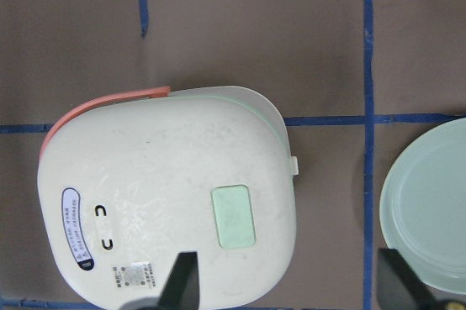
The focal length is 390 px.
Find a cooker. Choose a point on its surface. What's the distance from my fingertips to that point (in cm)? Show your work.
Where the fingertips would meet: pixel (287, 268), depth ~ 16.0 cm
Cooker: pixel (164, 201), depth ~ 26.9 cm
Ahead = object depth - fingertip depth = 26.9 - 16.0 = 10.9 cm
Right of the fingertips ~ -7.7 cm
Down from the fingertips ~ -0.6 cm
Distance = sqrt(ahead**2 + right**2 + down**2) = sqrt(10.9**2 + (-7.7)**2 + (-0.6)**2) = 13.4 cm
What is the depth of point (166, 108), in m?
0.270
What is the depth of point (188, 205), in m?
0.268
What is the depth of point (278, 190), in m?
0.269
